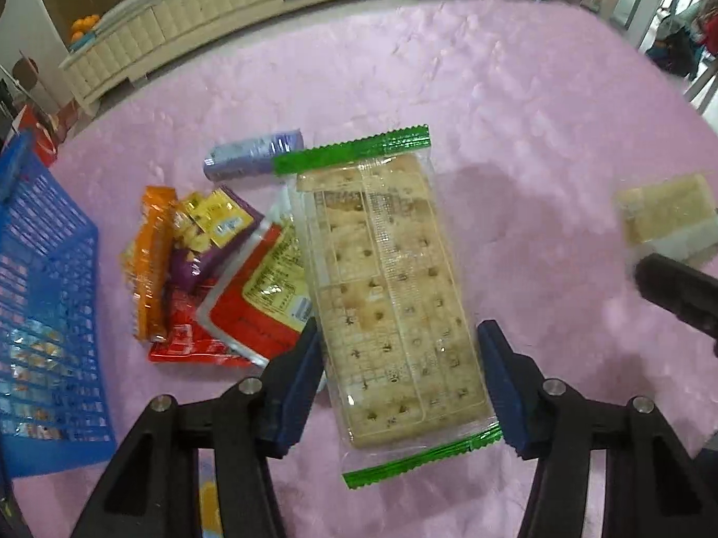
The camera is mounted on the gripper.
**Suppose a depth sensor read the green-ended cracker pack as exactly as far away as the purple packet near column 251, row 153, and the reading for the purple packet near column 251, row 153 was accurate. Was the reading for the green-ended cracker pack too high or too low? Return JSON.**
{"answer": "too high"}

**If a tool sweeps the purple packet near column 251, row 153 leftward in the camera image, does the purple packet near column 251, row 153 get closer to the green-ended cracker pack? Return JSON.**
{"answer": "no"}

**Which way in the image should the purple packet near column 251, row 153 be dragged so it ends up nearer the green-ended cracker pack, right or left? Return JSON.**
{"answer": "right"}

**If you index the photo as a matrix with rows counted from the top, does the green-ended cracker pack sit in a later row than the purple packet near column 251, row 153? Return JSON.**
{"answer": "yes"}

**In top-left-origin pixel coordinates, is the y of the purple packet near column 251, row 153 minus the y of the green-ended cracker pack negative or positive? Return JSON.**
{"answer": "negative"}

